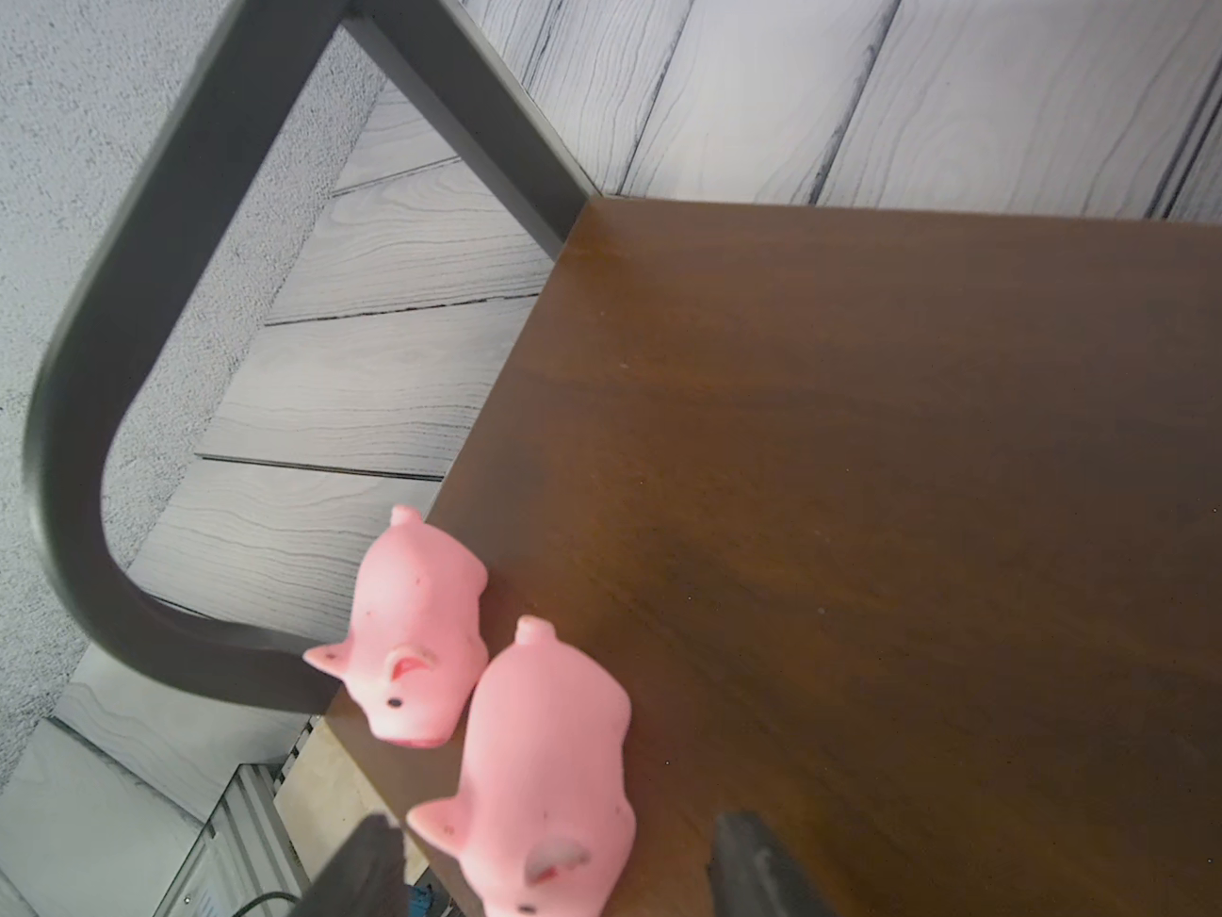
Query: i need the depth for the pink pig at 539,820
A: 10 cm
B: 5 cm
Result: A
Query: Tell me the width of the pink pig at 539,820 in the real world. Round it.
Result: 3 cm
